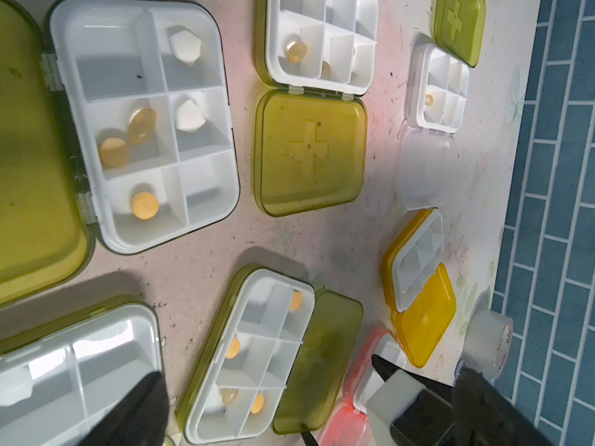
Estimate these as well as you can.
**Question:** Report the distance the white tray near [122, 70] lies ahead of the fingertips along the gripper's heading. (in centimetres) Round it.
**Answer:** 8

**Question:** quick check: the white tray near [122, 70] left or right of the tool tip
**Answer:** left

